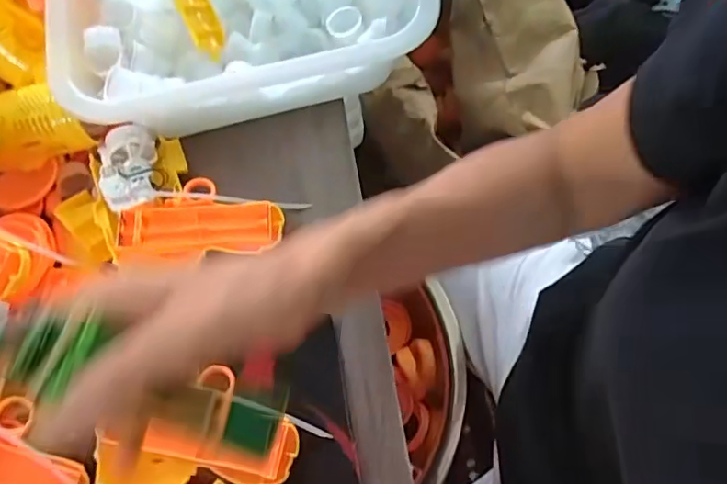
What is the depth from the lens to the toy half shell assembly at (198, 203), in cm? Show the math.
Edge pixels: (98, 154), (281, 235)
True span across the view ~ 15.7 cm
Span in the image = sqrt((281 - 98)**2 + (235 - 154)**2) = 200 px
Focal length ~ 550 px
Distance = focal length * true span / span in the image = 550 * 15.7 / 200 = 43.2 cm
